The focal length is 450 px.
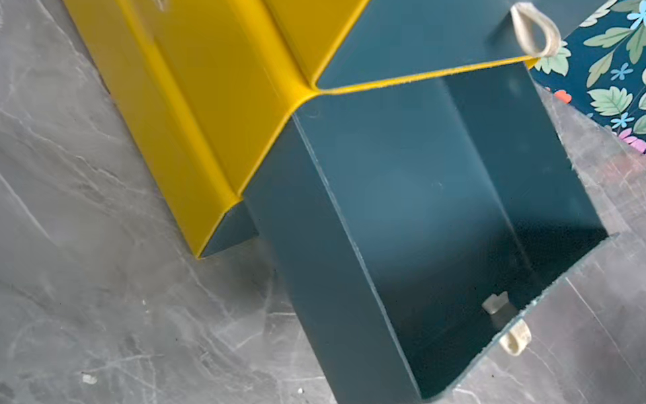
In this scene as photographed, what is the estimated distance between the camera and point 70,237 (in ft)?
0.836

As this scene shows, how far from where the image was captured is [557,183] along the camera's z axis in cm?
26.8

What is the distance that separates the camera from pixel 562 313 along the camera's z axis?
413mm

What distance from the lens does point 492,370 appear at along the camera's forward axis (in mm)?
339

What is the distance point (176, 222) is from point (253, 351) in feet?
0.274

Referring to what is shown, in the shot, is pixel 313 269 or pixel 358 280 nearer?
pixel 358 280

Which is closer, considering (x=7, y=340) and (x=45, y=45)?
(x=7, y=340)

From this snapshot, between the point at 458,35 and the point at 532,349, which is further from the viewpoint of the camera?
the point at 532,349

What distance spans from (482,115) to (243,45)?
185 mm

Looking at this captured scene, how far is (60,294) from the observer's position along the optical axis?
240mm

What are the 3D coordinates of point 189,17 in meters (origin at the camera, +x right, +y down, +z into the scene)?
(-0.050, -0.066, 0.199)

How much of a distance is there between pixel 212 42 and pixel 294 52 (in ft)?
0.156

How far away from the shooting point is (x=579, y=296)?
1.441 feet

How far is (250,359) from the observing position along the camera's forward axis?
0.263 metres

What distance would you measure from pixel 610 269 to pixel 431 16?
0.483 meters

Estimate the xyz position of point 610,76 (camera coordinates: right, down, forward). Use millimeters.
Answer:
(411, -168, 604)

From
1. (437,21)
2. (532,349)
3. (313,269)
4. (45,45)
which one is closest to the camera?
(437,21)

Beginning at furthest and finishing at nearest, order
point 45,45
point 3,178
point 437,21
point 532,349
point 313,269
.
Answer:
point 532,349
point 45,45
point 3,178
point 313,269
point 437,21

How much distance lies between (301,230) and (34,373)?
141 millimetres

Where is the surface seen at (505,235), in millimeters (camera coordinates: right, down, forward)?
(127, 22, 295)

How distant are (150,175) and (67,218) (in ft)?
0.158

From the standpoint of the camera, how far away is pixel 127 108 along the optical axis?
279mm

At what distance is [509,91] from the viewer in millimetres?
283
